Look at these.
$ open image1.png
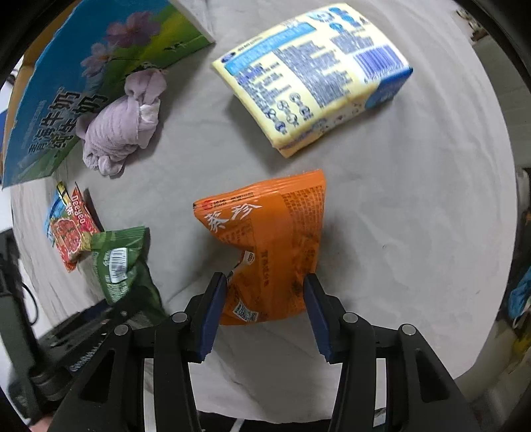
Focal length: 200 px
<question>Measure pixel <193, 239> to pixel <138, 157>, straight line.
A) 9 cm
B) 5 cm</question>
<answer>A</answer>
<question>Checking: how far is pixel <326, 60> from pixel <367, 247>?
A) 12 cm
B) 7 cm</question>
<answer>A</answer>
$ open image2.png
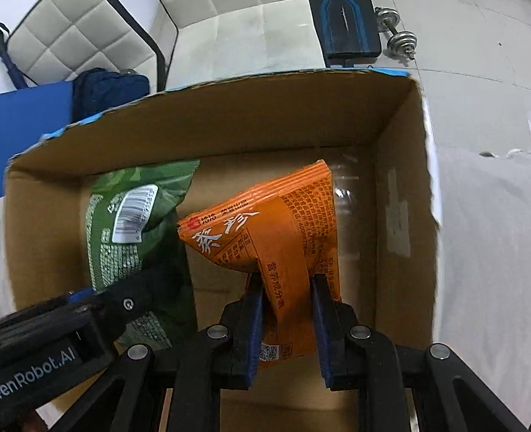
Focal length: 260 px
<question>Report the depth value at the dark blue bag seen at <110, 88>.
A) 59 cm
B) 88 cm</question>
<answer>A</answer>
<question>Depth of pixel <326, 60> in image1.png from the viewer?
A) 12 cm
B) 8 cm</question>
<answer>B</answer>
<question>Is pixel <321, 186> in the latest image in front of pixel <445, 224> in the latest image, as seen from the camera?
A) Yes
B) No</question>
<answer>A</answer>
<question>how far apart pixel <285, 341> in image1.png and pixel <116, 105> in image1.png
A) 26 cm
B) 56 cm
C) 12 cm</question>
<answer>A</answer>
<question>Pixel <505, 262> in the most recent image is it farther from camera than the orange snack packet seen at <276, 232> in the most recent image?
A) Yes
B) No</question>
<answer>A</answer>
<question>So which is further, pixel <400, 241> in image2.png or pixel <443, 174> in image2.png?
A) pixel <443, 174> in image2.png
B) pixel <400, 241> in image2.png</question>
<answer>A</answer>
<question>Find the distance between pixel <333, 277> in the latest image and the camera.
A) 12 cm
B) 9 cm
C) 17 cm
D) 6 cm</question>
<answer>A</answer>
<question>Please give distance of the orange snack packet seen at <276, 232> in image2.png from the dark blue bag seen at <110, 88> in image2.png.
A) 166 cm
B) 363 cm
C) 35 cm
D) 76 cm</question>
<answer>D</answer>
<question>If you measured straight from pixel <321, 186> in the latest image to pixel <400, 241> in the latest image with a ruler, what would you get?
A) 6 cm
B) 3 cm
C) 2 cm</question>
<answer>A</answer>
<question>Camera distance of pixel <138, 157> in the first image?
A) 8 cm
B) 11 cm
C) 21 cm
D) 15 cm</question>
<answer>D</answer>
